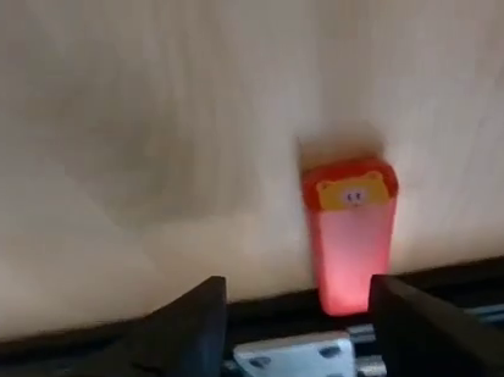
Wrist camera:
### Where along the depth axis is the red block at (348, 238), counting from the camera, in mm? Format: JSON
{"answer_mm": 109}

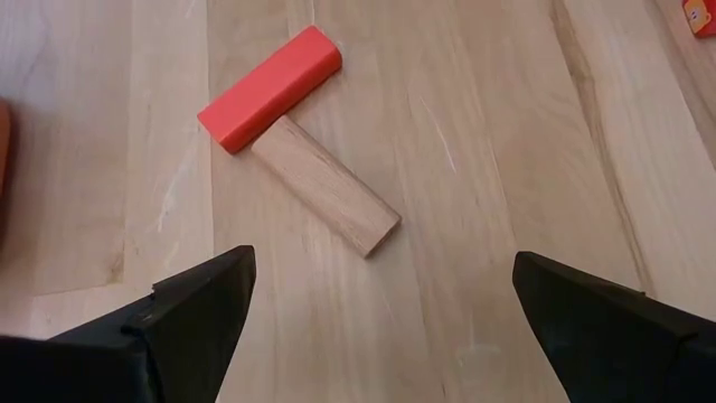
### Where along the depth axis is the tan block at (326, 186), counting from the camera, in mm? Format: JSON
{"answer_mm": 172}

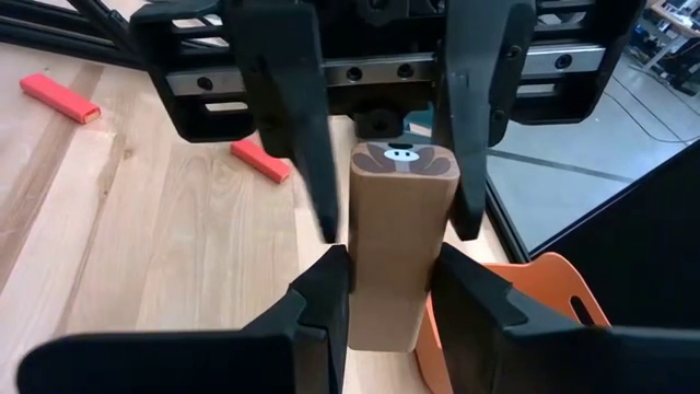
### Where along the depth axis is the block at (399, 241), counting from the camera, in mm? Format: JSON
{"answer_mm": 92}

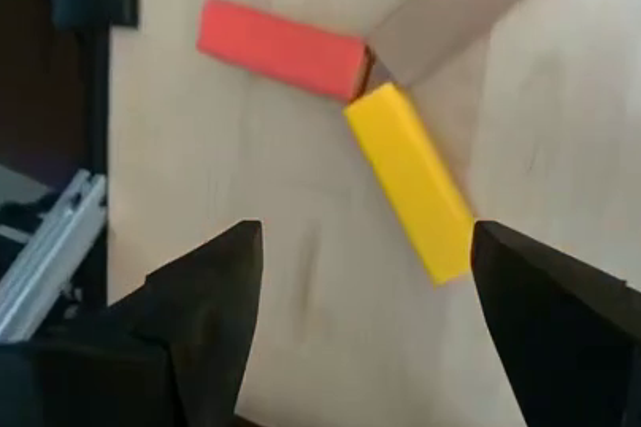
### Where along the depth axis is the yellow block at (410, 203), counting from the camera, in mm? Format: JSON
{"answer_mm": 187}

